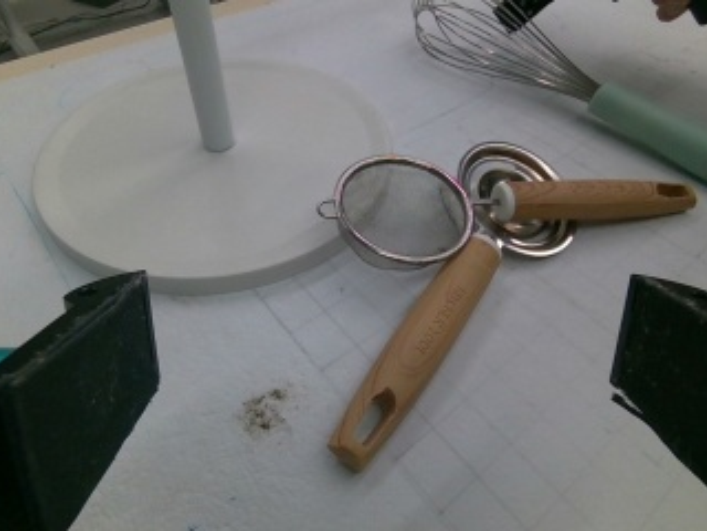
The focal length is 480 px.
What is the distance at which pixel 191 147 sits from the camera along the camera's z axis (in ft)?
0.921

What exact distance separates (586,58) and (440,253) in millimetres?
288

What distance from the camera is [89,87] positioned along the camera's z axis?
13.42 inches

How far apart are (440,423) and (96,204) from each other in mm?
203

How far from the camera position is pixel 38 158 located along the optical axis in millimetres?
269

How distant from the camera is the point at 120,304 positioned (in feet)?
0.255

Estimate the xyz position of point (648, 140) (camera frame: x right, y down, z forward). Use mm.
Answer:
(187, -79, 309)

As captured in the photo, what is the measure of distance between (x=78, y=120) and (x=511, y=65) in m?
0.320

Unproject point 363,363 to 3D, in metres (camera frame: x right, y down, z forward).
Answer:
(0.004, 0.043, 0.208)

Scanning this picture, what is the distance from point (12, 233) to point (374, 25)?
0.332 metres

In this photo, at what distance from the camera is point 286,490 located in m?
0.173

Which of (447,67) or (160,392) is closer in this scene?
(160,392)

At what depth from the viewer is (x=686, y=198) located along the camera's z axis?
0.270 metres

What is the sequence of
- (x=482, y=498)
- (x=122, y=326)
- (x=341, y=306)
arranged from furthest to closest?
(x=341, y=306), (x=482, y=498), (x=122, y=326)

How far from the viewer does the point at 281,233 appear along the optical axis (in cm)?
24.0

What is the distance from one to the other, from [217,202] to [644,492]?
227 millimetres

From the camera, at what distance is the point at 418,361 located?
0.191 meters

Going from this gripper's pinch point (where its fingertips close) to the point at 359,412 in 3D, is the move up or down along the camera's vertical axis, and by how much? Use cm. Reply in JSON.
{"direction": "down", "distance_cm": 4.9}

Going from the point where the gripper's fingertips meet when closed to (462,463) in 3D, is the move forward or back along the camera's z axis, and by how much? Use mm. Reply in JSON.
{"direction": "forward", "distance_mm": 70}

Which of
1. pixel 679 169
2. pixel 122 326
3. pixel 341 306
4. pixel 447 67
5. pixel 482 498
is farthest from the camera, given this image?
pixel 447 67

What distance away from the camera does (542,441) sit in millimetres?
190

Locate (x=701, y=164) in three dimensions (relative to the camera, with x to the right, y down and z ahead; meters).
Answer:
(0.208, -0.060, 0.292)

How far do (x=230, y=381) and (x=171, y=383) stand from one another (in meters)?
0.025

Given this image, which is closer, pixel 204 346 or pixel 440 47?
pixel 204 346

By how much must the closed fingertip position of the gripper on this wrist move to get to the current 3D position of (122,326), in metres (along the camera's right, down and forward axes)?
(-0.045, 0.004, -0.034)

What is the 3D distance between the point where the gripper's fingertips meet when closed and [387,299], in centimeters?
11.9
